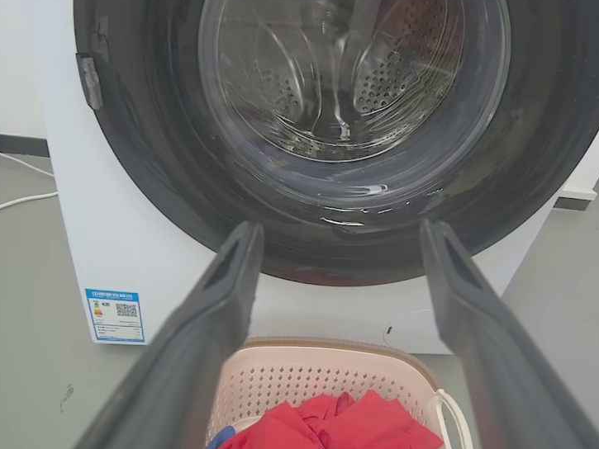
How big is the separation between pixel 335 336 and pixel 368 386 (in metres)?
0.101

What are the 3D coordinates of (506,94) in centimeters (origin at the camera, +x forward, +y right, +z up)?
(38.0, 20.6, 13.0)

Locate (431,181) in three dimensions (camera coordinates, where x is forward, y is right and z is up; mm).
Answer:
(454, 152, 50)

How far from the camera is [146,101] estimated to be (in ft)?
1.300

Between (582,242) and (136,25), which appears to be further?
(582,242)

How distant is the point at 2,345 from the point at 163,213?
42.0 centimetres

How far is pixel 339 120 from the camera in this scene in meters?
0.493

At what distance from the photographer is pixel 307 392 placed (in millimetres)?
581

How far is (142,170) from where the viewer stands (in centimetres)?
43.3

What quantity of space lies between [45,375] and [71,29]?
501 millimetres

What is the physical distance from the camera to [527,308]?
2.791 ft

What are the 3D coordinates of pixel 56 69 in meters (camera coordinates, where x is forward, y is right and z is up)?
(0.406, -0.232, 0.149)

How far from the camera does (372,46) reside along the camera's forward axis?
1.444ft

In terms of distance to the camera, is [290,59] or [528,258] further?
[528,258]

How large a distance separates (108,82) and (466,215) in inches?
15.11

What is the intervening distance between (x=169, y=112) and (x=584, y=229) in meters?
1.250

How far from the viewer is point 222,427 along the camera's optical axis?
562mm

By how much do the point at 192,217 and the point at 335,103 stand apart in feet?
0.691

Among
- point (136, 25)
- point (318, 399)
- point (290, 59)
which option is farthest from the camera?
point (318, 399)

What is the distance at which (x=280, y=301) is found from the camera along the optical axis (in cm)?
59.9

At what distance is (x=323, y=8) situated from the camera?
41.3 centimetres

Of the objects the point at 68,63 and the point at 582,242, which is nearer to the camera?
the point at 68,63

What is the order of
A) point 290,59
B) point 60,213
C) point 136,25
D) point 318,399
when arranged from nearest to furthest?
point 136,25 → point 290,59 → point 318,399 → point 60,213
